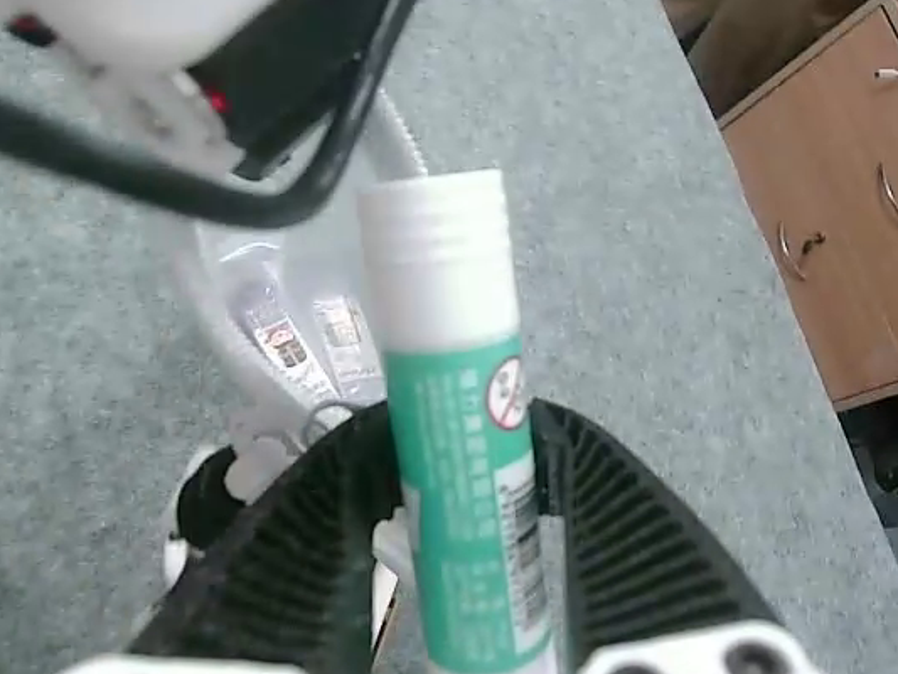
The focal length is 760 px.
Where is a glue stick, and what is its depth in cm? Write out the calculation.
Position in the image: (433, 231)
Edge pixels: (399, 465), (531, 449)
Size in the image = √((531 − 399)² + (465 − 449)²) = 133 px
Real size ≈ 2.1 cm
Distance from the camera = focal length × real size / size in the image = 760 × 2.1 / 133 = 12.0 cm
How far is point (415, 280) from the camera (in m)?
0.111
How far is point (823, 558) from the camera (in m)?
0.437
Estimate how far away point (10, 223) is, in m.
0.281
